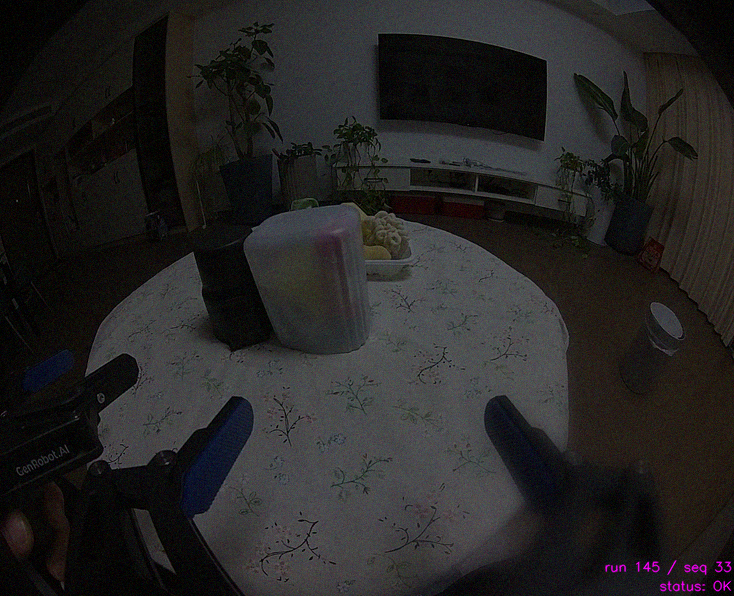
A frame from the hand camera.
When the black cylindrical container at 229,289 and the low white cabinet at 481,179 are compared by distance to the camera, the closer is the black cylindrical container.
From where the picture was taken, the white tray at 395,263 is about 37 centimetres away.
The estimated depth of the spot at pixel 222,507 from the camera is 15 centimetres.
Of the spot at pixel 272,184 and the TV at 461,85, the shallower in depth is the TV at 461,85.
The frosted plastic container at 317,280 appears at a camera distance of 24 centimetres.
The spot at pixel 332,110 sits 170 centimetres from the camera.
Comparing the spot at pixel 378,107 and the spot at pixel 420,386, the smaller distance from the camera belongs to the spot at pixel 420,386.
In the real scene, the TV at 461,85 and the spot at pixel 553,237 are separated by 138 centimetres, point to point.
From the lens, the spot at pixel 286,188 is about 180 centimetres away.
